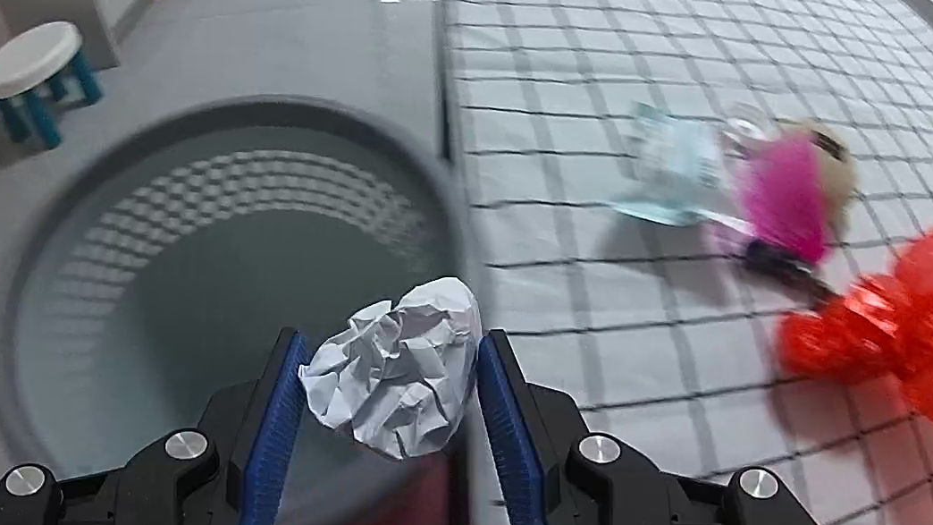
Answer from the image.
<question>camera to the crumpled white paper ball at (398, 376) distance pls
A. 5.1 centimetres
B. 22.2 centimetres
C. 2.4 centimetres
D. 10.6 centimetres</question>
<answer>D.</answer>
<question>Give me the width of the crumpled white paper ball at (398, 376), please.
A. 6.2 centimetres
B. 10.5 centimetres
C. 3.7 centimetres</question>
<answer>C.</answer>
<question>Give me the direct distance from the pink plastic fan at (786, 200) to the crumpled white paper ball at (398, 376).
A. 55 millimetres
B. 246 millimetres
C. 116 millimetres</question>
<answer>B.</answer>
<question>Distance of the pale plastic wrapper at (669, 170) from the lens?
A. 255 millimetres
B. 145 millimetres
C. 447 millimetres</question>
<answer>A.</answer>
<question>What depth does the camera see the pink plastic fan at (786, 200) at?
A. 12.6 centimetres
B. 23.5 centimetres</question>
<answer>B.</answer>
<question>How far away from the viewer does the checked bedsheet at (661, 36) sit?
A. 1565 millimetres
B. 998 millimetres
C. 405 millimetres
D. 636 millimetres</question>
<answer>C.</answer>
